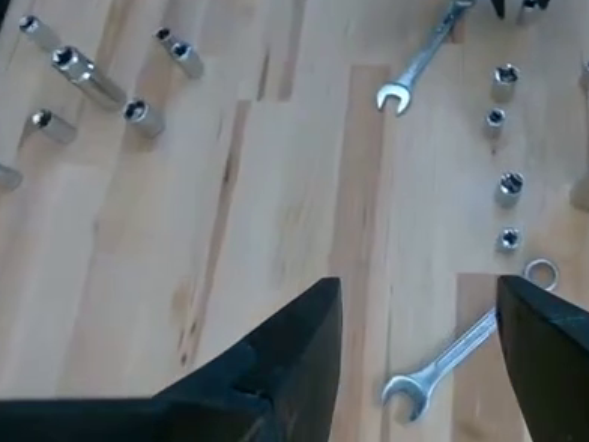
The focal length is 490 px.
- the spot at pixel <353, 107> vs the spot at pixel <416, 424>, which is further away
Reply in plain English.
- The spot at pixel <353, 107> lies farther out.
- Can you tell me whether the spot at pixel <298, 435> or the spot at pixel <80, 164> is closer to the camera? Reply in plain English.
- That would be the spot at pixel <298, 435>.
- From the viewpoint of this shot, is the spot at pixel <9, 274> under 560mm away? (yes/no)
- yes
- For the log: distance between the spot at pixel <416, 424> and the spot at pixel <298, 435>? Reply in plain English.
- The distance is about 250mm.
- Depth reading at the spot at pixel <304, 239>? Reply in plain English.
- The camera is 346mm from the spot at pixel <304, 239>.
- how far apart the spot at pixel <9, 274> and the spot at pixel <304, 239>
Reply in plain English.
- Just about 218mm.
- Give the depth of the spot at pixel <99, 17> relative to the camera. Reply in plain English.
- Estimated at 451mm.
